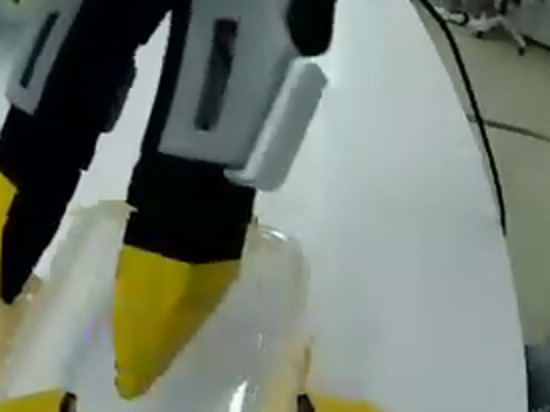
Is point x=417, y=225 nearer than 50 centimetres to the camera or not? yes
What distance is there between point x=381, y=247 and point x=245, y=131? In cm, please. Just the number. 21.5
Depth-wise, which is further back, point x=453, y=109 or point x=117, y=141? point x=453, y=109
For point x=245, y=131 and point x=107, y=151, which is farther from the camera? point x=107, y=151
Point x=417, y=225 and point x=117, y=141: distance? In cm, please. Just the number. 24.6
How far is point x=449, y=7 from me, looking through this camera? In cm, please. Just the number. 276.3
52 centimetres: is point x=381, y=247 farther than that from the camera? no
